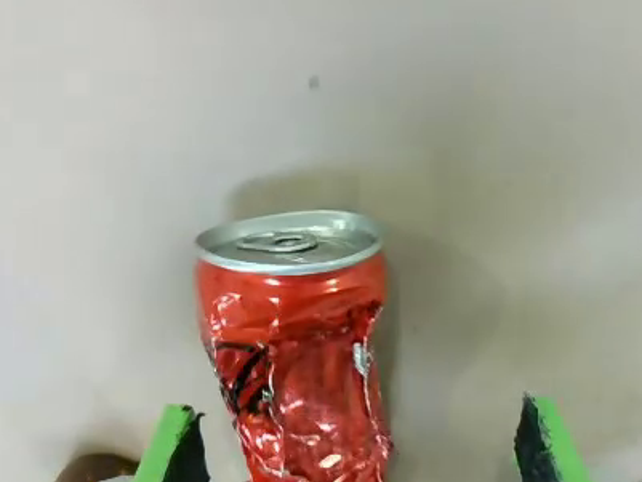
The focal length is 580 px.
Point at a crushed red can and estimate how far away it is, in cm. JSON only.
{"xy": [290, 285], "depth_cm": 14.6}
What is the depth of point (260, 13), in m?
0.163
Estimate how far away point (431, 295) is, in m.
0.191
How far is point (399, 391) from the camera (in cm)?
20.4
